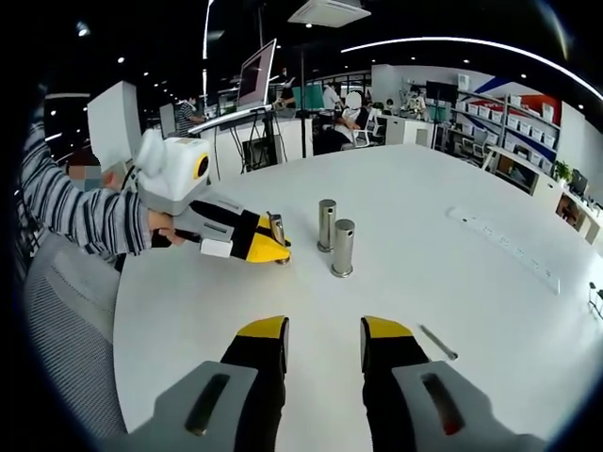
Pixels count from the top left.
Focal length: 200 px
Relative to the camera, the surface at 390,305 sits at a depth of 0.182 m.
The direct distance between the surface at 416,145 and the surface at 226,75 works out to 4.926 m.
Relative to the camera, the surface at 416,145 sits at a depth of 0.851 m.
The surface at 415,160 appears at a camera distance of 0.608 m.
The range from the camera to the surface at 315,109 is 1.531 m.
